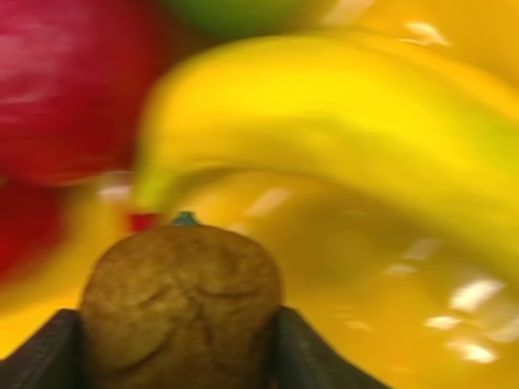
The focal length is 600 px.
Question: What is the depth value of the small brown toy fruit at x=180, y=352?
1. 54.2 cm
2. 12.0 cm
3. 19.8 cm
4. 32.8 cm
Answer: 2.

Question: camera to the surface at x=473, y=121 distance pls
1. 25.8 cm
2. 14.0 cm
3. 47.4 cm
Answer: 2.

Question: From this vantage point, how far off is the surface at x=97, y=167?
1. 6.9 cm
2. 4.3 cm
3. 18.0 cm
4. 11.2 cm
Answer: 3.

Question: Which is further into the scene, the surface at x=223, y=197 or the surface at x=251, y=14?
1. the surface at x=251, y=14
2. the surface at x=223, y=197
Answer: 2.

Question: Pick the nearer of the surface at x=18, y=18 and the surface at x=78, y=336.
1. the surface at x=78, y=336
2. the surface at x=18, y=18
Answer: 1.

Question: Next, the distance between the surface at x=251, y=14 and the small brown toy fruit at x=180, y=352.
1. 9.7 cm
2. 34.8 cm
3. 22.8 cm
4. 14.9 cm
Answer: 1.

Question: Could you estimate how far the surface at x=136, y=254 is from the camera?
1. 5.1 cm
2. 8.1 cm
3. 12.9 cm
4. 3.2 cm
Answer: 3.

